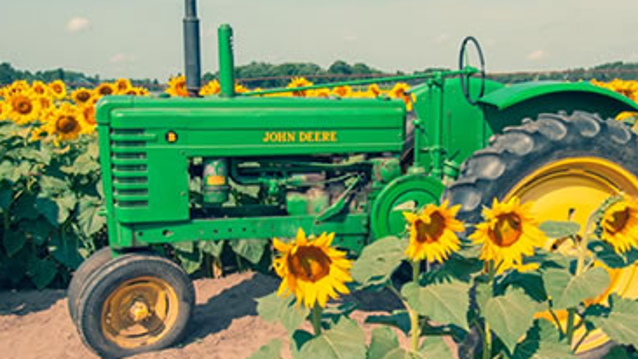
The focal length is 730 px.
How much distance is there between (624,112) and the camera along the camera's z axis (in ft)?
15.3

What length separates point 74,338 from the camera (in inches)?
187

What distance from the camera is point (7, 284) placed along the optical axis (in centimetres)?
596

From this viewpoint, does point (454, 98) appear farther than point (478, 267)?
Yes

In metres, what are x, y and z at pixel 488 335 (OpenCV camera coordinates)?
(0.55, 0.51, 2.32)

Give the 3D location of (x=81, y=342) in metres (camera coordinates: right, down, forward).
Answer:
(-1.47, 1.01, 4.69)

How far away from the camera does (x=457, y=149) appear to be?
4699mm

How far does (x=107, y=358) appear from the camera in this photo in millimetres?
4385

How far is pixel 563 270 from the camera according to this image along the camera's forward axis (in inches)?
86.5

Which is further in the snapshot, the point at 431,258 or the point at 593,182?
the point at 593,182

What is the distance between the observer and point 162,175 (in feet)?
14.5

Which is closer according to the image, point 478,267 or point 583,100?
point 478,267

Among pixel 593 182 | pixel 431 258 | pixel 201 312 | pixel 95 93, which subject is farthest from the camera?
pixel 95 93

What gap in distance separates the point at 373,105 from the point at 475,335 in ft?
5.52

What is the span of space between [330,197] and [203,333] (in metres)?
1.20

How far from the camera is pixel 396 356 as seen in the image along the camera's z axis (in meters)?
2.10

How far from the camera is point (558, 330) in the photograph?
2246 mm

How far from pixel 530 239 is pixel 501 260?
4.2 inches

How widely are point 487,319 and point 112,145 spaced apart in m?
2.97

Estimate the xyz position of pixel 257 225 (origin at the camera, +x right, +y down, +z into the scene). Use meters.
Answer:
(-0.38, 0.28, 4.53)

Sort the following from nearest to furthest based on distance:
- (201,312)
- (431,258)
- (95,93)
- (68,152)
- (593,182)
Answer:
(431,258) < (593,182) < (201,312) < (68,152) < (95,93)

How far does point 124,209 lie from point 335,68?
8.97 meters

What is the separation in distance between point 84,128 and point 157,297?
2.05 metres
